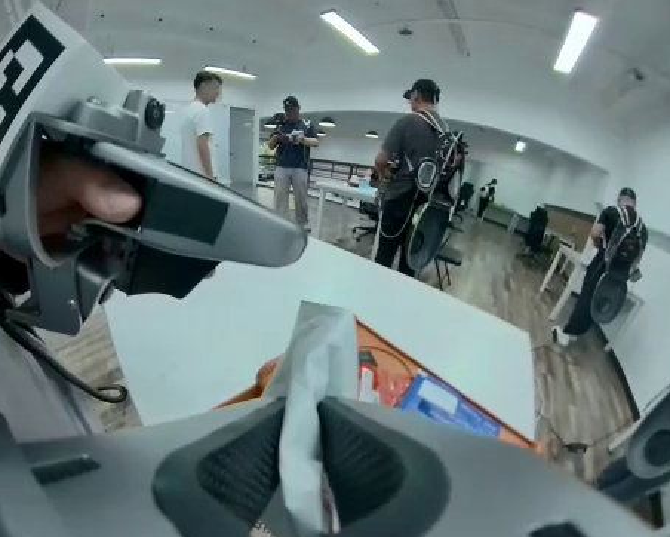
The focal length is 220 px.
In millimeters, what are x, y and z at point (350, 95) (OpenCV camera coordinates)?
(380, -3456, 3952)

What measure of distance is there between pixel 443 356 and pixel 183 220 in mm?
384

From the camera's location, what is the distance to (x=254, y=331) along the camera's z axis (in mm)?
314

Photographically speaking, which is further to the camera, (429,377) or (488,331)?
(488,331)

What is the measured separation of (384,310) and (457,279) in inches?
98.27

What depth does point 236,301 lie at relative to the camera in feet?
1.215

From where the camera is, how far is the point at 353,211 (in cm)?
411.9

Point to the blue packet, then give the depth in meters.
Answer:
(443,404), 0.162 meters

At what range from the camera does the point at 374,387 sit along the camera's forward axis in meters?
0.172

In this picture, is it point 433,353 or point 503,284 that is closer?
point 433,353

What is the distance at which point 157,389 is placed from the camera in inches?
7.58

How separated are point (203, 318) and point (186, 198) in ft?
1.008

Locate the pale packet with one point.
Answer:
[317,346]

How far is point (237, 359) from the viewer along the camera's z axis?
26.2 centimetres

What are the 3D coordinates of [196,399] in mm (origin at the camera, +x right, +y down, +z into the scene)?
(-154, 147, 198)

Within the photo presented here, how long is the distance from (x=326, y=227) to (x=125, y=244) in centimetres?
333.5

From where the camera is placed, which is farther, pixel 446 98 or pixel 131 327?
pixel 446 98

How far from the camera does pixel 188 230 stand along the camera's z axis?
0.078 metres

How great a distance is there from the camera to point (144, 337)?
25.3 centimetres
